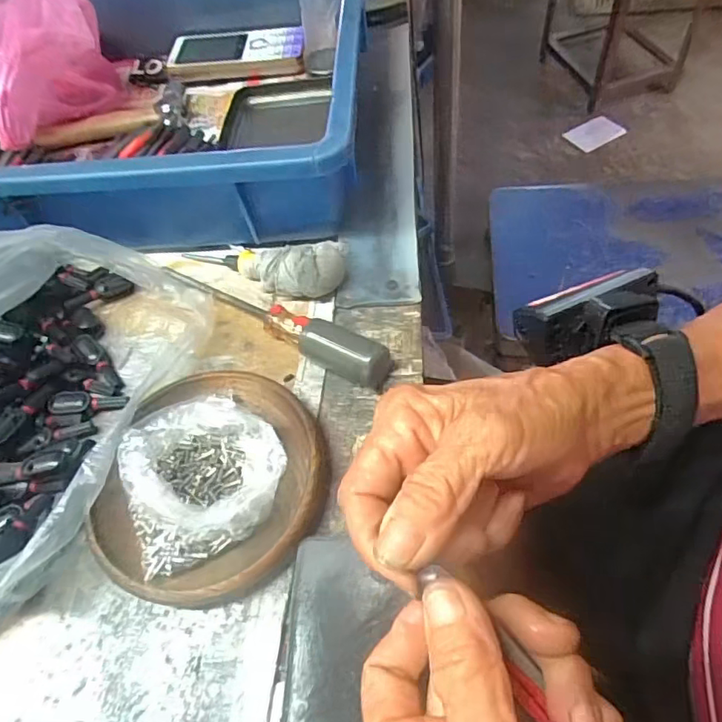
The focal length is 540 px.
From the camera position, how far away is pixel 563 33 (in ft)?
5.170

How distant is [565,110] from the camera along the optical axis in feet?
4.861

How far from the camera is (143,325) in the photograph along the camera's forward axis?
1.125 ft

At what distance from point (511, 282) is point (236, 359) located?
0.780 meters

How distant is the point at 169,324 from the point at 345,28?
0.226 metres

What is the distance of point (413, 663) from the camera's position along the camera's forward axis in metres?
0.183

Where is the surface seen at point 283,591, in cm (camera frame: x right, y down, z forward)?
(-3.5, 10.3, 24.2)

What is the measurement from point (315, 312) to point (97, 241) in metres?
0.141

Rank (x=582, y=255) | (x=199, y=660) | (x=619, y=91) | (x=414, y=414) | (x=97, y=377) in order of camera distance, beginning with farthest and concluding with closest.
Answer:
1. (x=619, y=91)
2. (x=582, y=255)
3. (x=97, y=377)
4. (x=199, y=660)
5. (x=414, y=414)

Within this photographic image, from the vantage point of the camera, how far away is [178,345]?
0.327 metres

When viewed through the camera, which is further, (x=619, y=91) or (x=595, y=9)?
(x=595, y=9)

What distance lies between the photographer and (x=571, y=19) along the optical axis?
1604 mm

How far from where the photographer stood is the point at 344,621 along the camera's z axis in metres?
0.223

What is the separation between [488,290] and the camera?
109.8 centimetres

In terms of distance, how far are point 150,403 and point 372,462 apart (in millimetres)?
151

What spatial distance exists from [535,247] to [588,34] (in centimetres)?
101.0

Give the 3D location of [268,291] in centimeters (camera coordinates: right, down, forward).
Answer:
(-5.8, -4.4, 34.1)

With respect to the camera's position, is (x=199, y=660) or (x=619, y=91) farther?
(x=619, y=91)

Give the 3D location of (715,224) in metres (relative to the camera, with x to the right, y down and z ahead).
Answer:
(0.676, -0.261, 1.027)

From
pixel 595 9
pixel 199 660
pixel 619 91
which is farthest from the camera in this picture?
pixel 595 9

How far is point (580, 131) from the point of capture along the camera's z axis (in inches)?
55.68

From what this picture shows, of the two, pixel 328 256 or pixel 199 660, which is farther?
pixel 328 256

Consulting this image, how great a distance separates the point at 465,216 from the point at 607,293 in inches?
43.42
